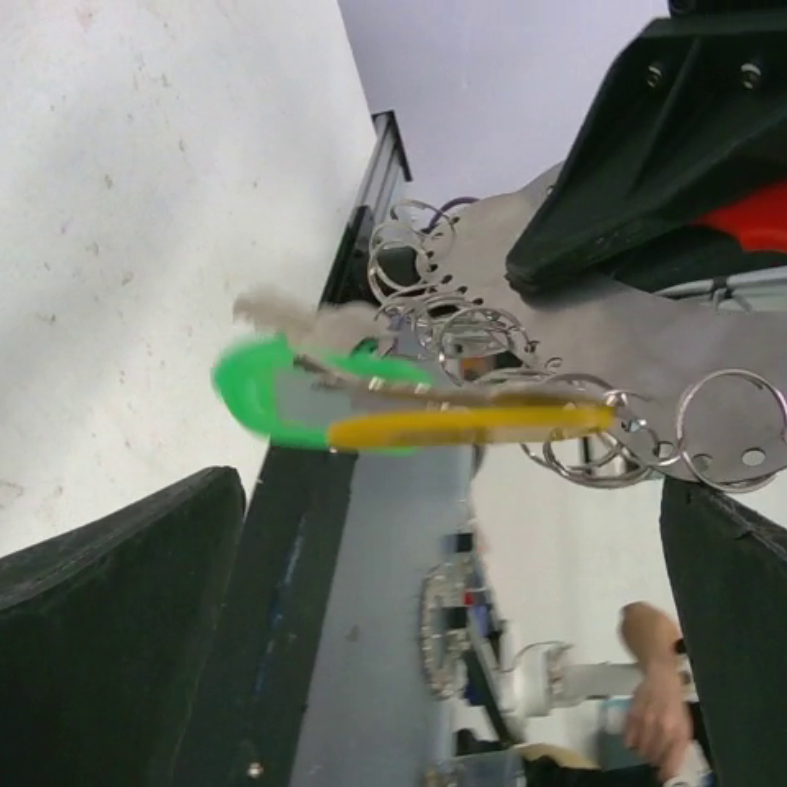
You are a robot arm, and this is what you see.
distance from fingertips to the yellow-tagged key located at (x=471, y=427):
13 millimeters
